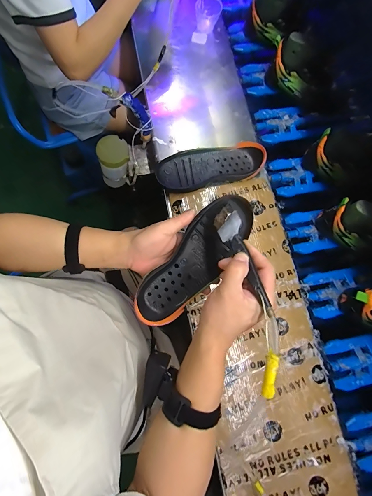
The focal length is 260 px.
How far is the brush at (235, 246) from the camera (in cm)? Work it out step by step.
Edge pixels: (223, 211), (274, 395)
Real span parallel to the image plane ≈ 23.3 cm
Span in pixels = √((274 - 223)² + (395 - 211)²) = 191 px
Depth = focal length · real span / span in pixels = 260 · 23.3 / 191 = 31.7 cm
